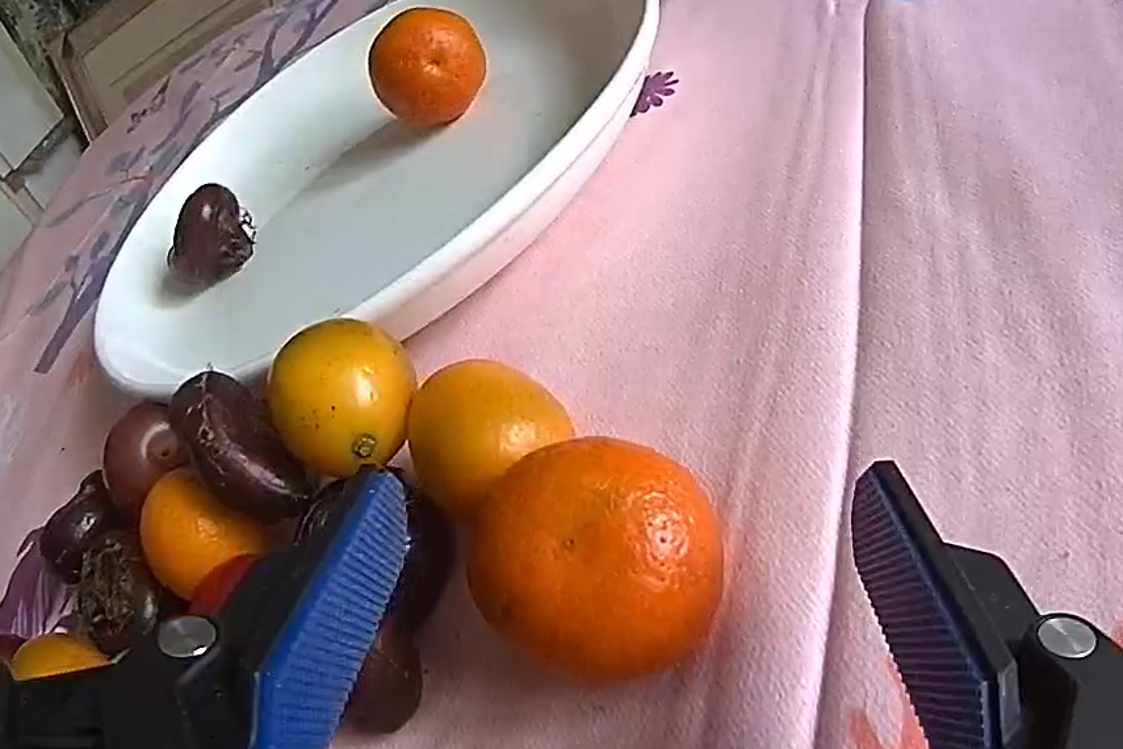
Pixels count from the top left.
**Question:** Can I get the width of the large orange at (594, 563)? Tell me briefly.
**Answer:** Roughly 4.5 centimetres.

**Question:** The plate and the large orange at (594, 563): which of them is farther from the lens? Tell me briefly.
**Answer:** The plate, I'd say.

